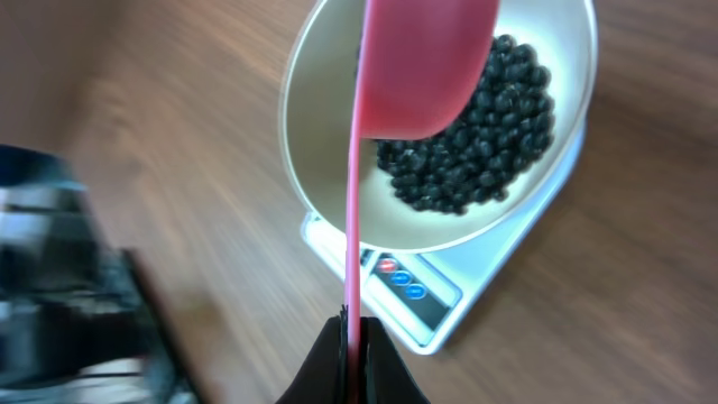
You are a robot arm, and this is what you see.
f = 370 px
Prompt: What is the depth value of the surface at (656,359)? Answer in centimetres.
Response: 19.5 cm

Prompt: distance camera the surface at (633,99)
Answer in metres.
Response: 0.208 m

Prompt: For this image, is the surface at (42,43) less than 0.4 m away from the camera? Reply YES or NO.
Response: NO

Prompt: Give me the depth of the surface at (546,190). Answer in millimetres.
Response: 212 mm

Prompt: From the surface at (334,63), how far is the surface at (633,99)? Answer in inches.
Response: 7.1 in

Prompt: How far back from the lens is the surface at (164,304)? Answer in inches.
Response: 19.9 in

